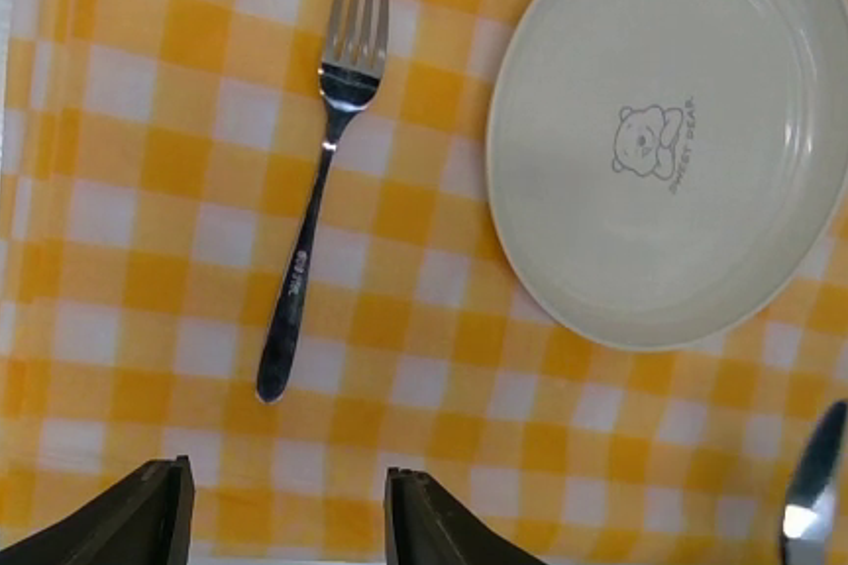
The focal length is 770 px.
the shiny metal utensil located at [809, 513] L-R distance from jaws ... Right by 292 millimetres.
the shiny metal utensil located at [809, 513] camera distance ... 442 millimetres.
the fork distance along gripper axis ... 224 millimetres.
